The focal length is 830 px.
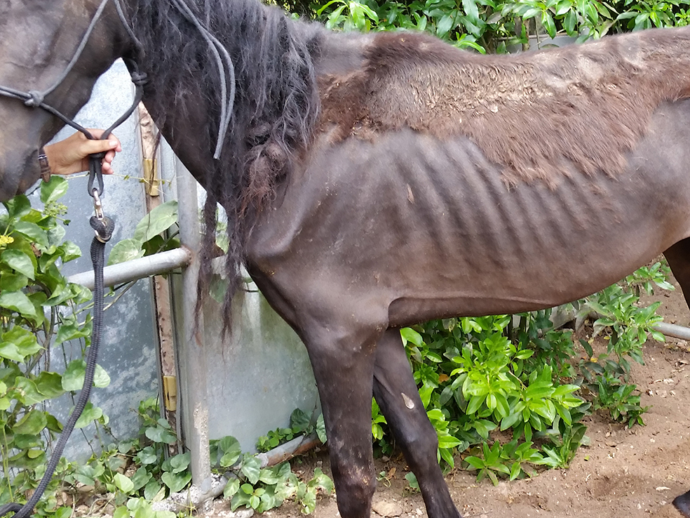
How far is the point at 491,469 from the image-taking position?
3.48 m

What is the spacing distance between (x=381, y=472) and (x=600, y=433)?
3.55 feet

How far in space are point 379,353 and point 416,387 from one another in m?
0.18

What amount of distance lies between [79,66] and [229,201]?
528 millimetres

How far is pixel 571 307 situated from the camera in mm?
4082

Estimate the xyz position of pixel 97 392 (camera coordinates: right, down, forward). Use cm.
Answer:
(-94, 50, 324)

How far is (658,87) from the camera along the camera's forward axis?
8.31 feet

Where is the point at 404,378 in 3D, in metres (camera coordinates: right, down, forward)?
(0.19, 0.37, 2.62)

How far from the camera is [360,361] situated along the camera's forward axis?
2335 millimetres

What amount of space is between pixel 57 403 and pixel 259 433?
0.80 metres

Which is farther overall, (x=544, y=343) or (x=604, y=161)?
(x=544, y=343)

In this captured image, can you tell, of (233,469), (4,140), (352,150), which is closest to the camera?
(4,140)

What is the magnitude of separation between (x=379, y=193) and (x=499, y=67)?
60 centimetres

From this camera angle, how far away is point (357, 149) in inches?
89.9

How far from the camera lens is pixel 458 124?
93.9 inches

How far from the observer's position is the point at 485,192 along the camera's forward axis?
2.40 metres

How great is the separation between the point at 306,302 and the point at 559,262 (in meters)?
0.80

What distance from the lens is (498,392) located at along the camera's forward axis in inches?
133

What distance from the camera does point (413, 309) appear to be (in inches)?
96.5

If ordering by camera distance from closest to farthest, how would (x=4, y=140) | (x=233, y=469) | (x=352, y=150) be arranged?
(x=4, y=140)
(x=352, y=150)
(x=233, y=469)

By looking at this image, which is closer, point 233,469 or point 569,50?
point 569,50

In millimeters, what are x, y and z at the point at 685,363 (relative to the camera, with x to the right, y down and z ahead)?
(1866, 571, 4498)

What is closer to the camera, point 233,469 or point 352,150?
point 352,150
